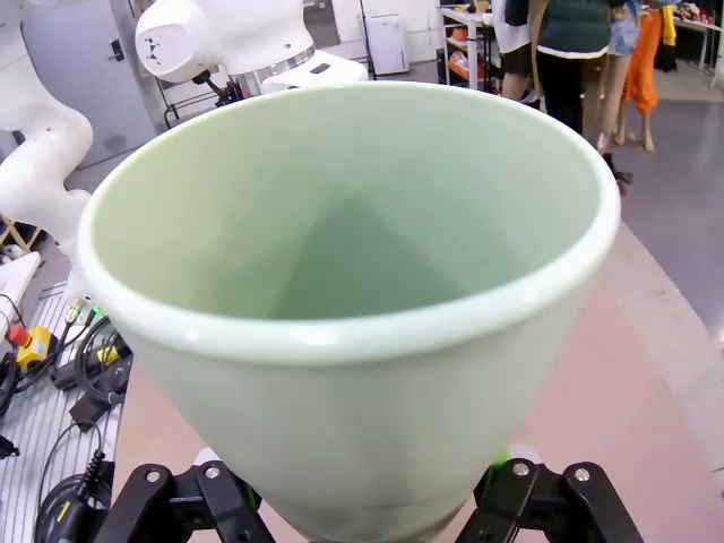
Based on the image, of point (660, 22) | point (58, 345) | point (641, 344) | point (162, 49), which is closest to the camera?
point (162, 49)

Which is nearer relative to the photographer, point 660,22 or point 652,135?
point 660,22

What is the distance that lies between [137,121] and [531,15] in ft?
11.026

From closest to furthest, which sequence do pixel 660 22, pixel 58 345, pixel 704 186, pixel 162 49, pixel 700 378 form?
pixel 162 49
pixel 58 345
pixel 700 378
pixel 660 22
pixel 704 186

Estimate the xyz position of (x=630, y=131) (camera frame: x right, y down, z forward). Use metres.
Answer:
(1.907, -1.106, 2.354)

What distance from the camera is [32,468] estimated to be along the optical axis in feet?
1.660

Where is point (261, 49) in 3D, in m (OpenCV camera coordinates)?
(-0.087, -0.202, 0.303)

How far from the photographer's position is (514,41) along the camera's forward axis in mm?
1681

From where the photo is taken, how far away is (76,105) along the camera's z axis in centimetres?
291.5

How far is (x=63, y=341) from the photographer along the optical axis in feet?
2.083

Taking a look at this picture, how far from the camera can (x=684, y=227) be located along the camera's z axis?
1658 mm

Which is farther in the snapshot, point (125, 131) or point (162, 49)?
point (125, 131)

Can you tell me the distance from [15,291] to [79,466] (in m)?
0.572

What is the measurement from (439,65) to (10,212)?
3.353 meters

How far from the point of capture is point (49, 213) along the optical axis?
53.3 cm

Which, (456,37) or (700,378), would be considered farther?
(456,37)

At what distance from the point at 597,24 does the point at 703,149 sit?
1.839m

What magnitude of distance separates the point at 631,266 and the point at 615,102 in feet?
2.805

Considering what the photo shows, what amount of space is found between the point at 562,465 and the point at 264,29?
1.482 feet

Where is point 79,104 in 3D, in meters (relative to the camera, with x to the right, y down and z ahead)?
(-2.646, -1.698, 2.916)

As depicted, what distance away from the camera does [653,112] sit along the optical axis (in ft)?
8.447

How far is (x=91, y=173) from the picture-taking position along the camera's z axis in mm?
3261

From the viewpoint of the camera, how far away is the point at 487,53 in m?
2.382
